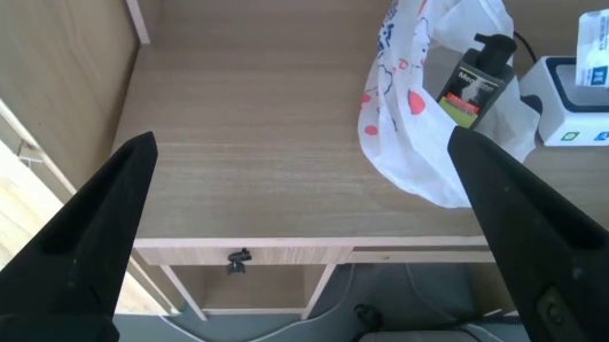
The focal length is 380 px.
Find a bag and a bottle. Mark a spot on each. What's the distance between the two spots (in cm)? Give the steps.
Bag: at (418, 122), depth ≈ 40.3 cm
Bottle: at (481, 77), depth ≈ 43.1 cm
Offset in the image plane ≈ 10.0 cm
Depth offset = 43.1 − 40.3 = 2.8 cm
Total distance = √(offset in the image plane² + depth offset²) = √(10.0² + 2.8²) = 10.4 cm
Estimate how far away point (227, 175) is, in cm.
45.3
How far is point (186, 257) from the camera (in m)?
0.489
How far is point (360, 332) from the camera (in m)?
0.975
